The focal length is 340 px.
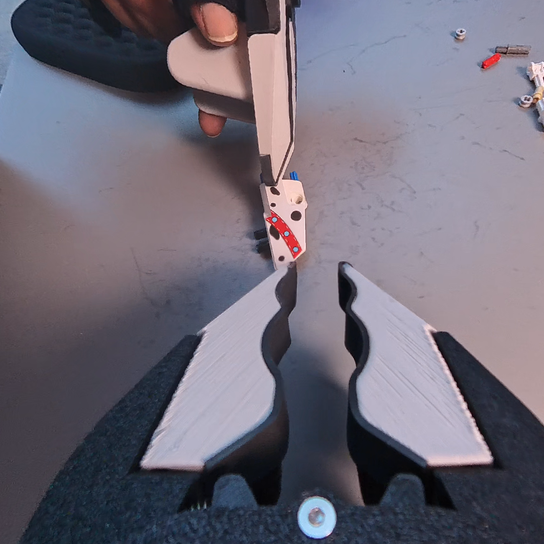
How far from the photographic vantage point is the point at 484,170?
19.5 centimetres

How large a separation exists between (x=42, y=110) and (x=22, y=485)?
261 mm

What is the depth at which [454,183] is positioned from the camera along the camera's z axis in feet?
0.64

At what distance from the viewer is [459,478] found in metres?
0.05

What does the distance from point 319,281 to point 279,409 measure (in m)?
0.12

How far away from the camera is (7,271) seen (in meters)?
0.23

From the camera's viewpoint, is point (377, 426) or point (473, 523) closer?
point (473, 523)

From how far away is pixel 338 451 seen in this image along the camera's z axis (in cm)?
14.0

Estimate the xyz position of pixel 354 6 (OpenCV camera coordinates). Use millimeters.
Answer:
(75, -221, 297)

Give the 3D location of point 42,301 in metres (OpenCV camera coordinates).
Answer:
(-0.124, 0.019, 0.211)

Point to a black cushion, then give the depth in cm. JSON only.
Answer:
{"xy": [80, 34], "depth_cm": 30.0}

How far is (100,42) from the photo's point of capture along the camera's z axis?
0.958 ft

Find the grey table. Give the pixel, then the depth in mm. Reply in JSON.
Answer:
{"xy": [419, 247], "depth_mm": 179}

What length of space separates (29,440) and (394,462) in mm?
181

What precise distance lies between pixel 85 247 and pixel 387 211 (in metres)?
0.18

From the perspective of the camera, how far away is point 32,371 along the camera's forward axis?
0.19 metres

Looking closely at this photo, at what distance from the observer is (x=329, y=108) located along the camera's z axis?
24.5 centimetres

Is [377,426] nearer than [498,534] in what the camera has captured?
No
